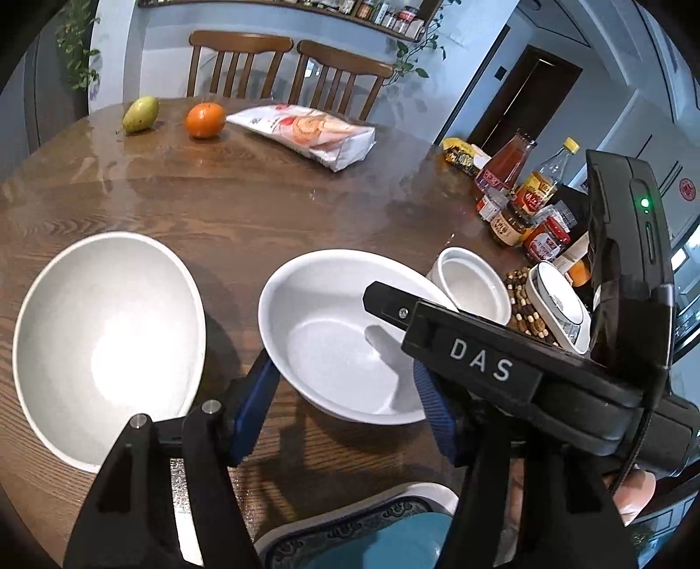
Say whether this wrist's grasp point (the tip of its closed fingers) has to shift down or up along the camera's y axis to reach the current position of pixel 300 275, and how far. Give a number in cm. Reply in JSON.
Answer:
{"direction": "up", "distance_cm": 4.1}

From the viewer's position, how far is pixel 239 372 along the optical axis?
6.31 inches

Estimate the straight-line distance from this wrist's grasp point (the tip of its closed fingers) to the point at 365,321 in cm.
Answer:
4.6

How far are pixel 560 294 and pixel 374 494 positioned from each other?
364 mm

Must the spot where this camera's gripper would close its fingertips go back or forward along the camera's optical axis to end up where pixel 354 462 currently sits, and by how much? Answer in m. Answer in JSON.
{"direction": "forward", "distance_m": 0.020}

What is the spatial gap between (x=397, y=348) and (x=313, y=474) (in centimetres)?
9.9

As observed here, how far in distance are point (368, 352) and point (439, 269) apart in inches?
3.30

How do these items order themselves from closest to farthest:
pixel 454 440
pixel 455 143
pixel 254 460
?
pixel 454 440 < pixel 254 460 < pixel 455 143

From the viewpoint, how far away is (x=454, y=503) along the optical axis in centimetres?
12.6

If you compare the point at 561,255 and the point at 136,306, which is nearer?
the point at 136,306

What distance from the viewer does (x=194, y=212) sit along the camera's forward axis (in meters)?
0.222

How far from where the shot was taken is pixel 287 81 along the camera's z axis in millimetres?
933

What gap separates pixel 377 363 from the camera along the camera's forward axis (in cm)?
15.9

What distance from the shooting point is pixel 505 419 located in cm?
6.8

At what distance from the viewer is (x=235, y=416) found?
0.072 meters

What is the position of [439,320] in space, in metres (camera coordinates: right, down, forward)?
(0.027, 0.011, 0.078)

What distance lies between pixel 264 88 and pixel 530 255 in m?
1.083

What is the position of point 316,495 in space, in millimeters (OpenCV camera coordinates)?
(-22, 131, 129)

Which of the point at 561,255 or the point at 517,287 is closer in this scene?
the point at 517,287

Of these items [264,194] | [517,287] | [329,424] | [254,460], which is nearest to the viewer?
[254,460]

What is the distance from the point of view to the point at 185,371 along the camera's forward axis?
0.413ft

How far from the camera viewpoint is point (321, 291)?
0.548 ft

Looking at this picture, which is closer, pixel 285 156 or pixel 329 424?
pixel 329 424

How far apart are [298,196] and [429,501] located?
31.3cm

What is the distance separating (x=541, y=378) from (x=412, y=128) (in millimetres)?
1600

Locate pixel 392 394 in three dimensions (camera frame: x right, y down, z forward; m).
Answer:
(0.024, 0.063, 0.146)

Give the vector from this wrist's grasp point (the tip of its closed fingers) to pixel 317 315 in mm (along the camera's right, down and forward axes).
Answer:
(-21, -16, 37)
